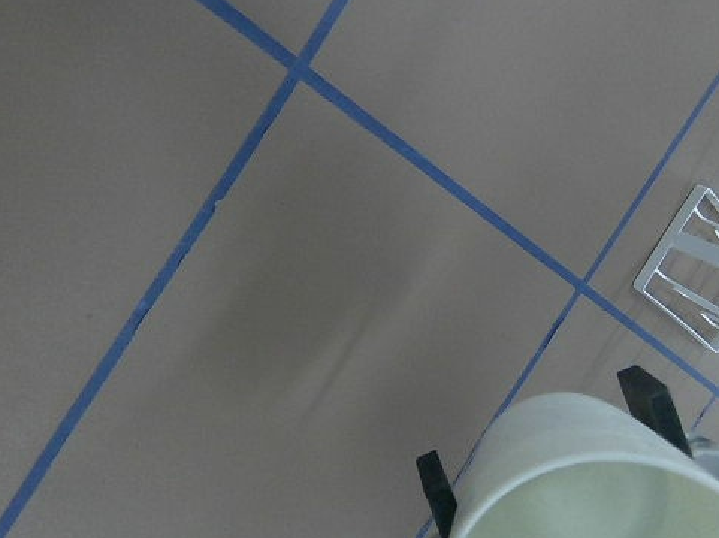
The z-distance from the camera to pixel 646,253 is 73.0 cm.
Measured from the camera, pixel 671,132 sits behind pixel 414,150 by 15.3 cm.
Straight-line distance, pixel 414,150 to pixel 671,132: 31.1 cm.
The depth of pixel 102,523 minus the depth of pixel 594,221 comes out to -15.9 cm.
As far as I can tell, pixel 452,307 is 60.7 cm from the camera.
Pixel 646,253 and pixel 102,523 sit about 57.1 cm from each other.
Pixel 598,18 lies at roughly 56.5 cm from the camera.
